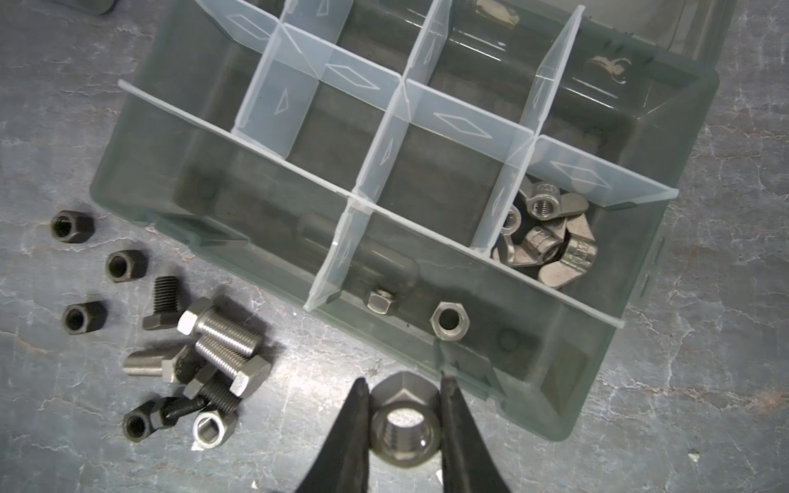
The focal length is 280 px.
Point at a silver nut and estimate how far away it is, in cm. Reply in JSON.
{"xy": [450, 322], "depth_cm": 18.7}
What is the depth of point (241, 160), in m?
0.206
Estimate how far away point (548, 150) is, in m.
0.148
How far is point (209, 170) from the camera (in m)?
0.207
